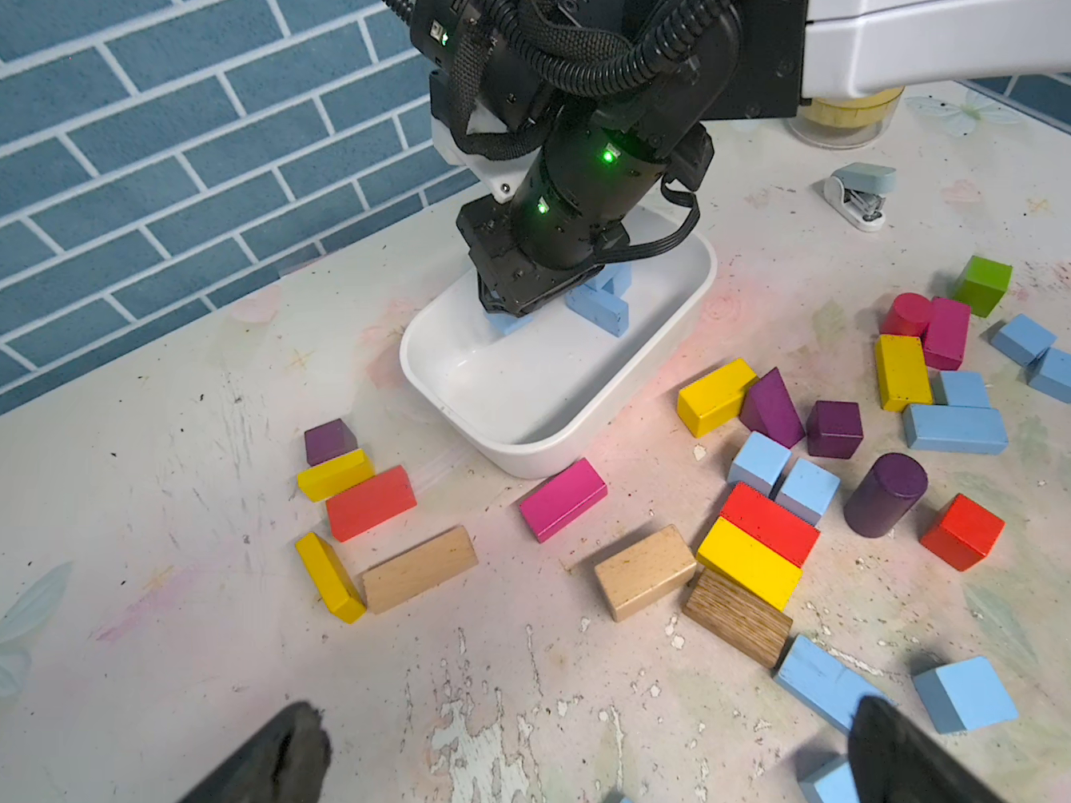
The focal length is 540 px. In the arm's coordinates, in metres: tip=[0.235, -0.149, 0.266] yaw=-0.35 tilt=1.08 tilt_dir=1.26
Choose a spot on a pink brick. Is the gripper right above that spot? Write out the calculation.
Pink brick: pixel (576, 488)
Going straight down, the gripper lands at: (616, 769)
Error right in the image ≈ -0.022 m
Error up in the image ≈ 0.156 m
Image right, in the arm's axes = (cos(yaw), sin(yaw)) = (cos(-0.35), sin(-0.35)) = (0.939, -0.343)
Image up, in the arm's axes = (-sin(yaw), cos(yaw)) = (0.343, 0.939)
Move = error right · image right + error up · image up = -0.022 · (0.939, -0.343) + 0.156 · (0.343, 0.939) = (0.033, 0.154) m
Goal = tip + move = (0.235, -0.149) + (0.033, 0.154) = (0.268, 0.005) m
Length of the move = √(0.033² + 0.154²) = 0.157 m
Lined up (within 0.02 m)? 0.157 ≥ 0.02, so no
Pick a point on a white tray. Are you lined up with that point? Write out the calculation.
White tray: pixel (528, 391)
Going straight down, the gripper lands at: (616, 769)
Error right in the image ≈ -0.063 m
Error up in the image ≈ 0.245 m
Image right, in the arm's axes = (cos(yaw), sin(yaw)) = (cos(-0.35), sin(-0.35)) = (0.939, -0.343)
Image up, in the arm's axes = (-sin(yaw), cos(yaw)) = (0.343, 0.939)
Move = error right · image right + error up · image up = -0.063 · (0.939, -0.343) + 0.245 · (0.343, 0.939) = (0.025, 0.252) m
Goal = tip + move = (0.235, -0.149) + (0.025, 0.252) = (0.260, 0.103) m
Length of the move = √(0.025² + 0.252²) = 0.253 m
Lined up (within 0.02 m)? 0.253 ≥ 0.02, so no
